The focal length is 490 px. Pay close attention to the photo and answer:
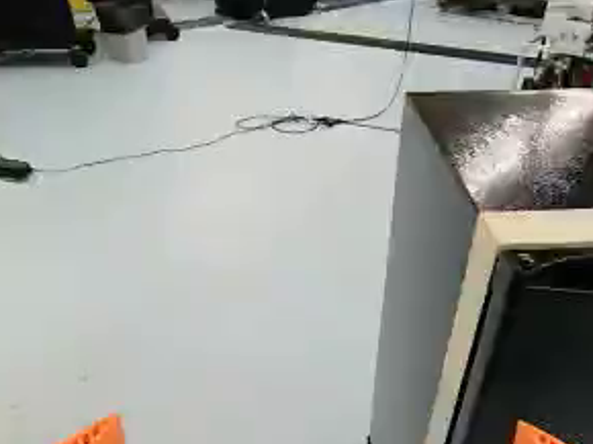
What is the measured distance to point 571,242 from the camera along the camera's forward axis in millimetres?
361

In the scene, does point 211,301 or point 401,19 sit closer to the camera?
point 211,301

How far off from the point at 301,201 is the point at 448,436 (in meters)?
1.719

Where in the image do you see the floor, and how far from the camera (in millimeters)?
(193, 305), 1541 millimeters

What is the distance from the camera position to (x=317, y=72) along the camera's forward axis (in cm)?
404.9

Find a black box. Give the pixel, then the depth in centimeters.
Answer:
(13, 170), 238.4 centimeters

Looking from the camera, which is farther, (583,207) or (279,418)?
(279,418)

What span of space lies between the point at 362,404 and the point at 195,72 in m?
3.399

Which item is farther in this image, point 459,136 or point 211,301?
point 211,301

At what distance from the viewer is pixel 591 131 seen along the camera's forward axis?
21.95 inches

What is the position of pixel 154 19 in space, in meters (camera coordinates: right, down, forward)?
(-1.231, -1.716, 4.798)

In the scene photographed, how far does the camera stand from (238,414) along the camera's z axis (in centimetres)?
115.0

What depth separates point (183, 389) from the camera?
122.8 cm

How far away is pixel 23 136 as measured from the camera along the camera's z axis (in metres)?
2.885

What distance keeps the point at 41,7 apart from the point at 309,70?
6.460 ft

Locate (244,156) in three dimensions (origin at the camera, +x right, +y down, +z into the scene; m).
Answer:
(-0.258, -0.309, 2.607)

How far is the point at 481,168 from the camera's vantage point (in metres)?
0.481

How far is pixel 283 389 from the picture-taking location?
4.002 feet

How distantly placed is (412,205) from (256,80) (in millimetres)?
3377
